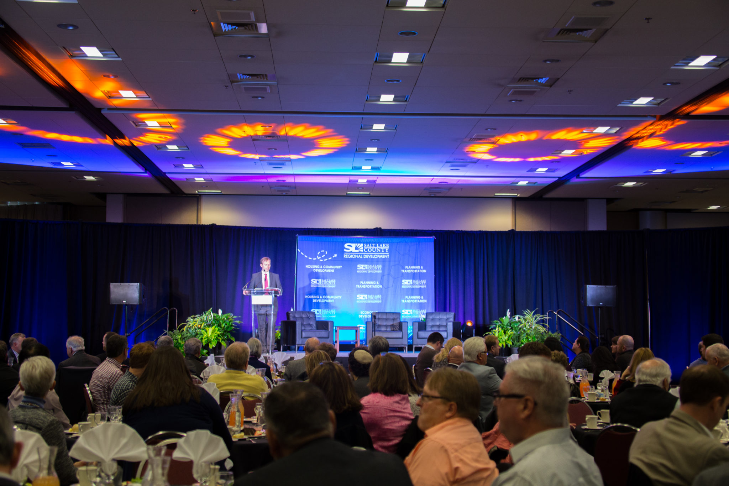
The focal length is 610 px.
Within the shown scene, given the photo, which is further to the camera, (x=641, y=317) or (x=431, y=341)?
(x=641, y=317)

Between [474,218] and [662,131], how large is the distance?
636 cm

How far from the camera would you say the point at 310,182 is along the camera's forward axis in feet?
46.1

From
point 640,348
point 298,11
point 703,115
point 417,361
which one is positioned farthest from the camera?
point 703,115

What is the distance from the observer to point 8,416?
1.42 m

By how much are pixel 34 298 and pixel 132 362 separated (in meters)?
9.96

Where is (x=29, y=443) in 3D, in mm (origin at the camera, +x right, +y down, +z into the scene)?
(-1252, 749, 2271)

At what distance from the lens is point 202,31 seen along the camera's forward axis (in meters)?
6.45

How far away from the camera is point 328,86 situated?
807cm

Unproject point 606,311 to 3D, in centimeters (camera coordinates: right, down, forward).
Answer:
(575, 163, 1445)

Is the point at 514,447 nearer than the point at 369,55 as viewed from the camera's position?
Yes

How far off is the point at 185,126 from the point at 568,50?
5988mm

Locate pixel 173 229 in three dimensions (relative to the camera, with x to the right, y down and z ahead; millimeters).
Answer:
(-4506, -328, 14375)

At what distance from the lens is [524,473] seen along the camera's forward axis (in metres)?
1.63

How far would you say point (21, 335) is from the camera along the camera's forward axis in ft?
27.5

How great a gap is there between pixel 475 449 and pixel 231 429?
2097 millimetres

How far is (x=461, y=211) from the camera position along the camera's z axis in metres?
15.8

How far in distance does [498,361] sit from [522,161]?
6858mm

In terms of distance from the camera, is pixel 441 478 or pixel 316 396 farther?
pixel 441 478

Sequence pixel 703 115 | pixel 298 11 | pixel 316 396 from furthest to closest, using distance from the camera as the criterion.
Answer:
pixel 703 115, pixel 298 11, pixel 316 396

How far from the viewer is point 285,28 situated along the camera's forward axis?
6398mm

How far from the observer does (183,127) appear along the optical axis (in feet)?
32.6

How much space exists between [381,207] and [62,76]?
29.8 ft
